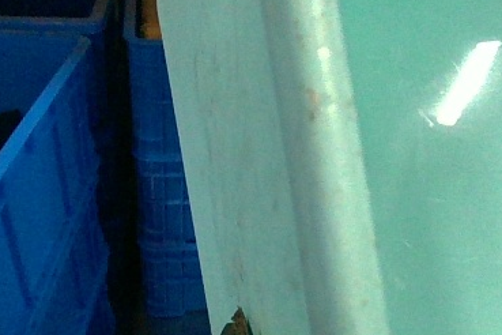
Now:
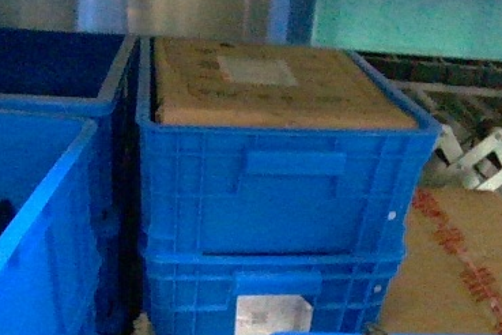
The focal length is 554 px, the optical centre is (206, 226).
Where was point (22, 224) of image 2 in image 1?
[32, 118]
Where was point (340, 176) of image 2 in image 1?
hidden
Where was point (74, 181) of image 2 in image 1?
[72, 88]
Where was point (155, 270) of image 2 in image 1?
[146, 168]
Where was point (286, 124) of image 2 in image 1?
hidden
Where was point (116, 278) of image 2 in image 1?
[114, 180]
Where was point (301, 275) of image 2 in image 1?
hidden
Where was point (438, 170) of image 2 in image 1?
hidden
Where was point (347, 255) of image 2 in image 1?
hidden
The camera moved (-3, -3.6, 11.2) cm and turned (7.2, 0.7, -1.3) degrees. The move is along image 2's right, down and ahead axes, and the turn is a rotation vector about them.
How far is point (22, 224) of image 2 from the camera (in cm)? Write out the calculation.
In image 1: (32, 118)
Lens distortion: small
With the camera's turn undone = (32, 118) rotated by (-7.2, -0.7, 1.3) degrees = (29, 185)
Shift in y = 185 - 224 = -39 px
Pixels from centre = 185 - 226 = -41 px
Depth = (focal length × move down - pixels from centre × move ahead) / shift = (554 × (-3.6) - (-41) × 11.2) / (-39) = (-1994.4 - (-459.2)) / (-39) = -1535.2 / (-39) = 39.4 cm
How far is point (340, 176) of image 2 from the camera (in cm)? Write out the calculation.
In image 1: hidden, so can't triangulate
Depth ≈ 58.7 cm
